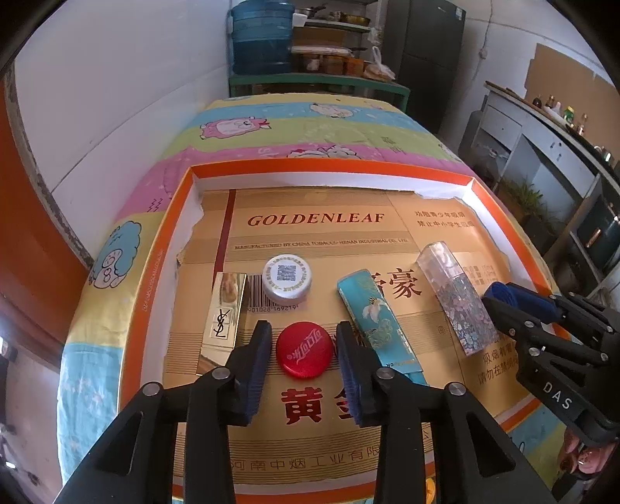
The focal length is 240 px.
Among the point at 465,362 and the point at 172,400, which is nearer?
the point at 172,400

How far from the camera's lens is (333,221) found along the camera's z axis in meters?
0.189

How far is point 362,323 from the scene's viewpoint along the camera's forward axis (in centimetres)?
12.4

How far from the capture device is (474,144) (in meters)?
1.108

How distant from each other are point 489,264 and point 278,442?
21.5 centimetres

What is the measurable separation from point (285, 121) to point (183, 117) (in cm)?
21.0

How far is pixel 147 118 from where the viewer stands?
230 mm

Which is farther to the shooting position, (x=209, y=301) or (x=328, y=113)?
(x=328, y=113)

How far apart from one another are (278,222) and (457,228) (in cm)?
16.9

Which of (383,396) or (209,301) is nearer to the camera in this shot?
(383,396)

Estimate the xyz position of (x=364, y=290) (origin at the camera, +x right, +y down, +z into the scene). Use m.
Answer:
(0.034, 0.014, 0.134)

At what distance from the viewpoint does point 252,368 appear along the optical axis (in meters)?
0.082

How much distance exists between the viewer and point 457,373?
0.383 ft

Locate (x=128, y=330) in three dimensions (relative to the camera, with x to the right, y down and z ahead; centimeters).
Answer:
(-8.6, 3.2, 9.0)

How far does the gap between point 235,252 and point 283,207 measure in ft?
0.197

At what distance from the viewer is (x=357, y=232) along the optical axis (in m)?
0.182

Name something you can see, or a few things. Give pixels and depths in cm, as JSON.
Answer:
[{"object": "teal tube", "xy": [374, 323], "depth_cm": 12.3}, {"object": "red cap", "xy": [305, 349], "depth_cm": 11.2}, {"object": "gold lipstick", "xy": [225, 309], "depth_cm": 11.7}, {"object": "tray", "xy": [329, 167], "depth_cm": 20.0}, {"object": "white cap", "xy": [286, 277], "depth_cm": 13.6}]

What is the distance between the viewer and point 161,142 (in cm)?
28.7
